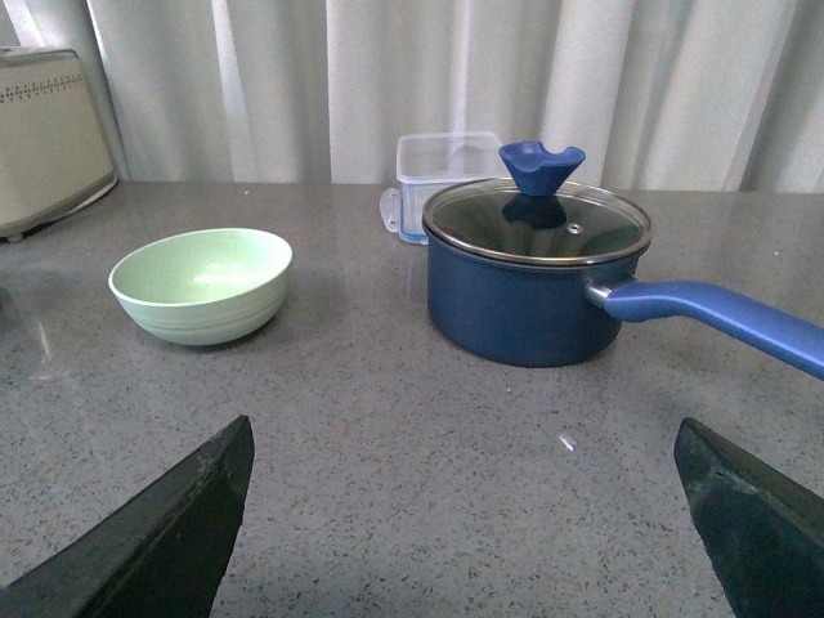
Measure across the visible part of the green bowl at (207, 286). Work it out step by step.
True size ≈ 12.5 cm
Edges: (110, 286), (287, 286)
Size in the image = 287 - 110 = 177 px
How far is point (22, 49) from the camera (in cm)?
64.0
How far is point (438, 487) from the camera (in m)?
0.282
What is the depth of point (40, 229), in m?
0.612
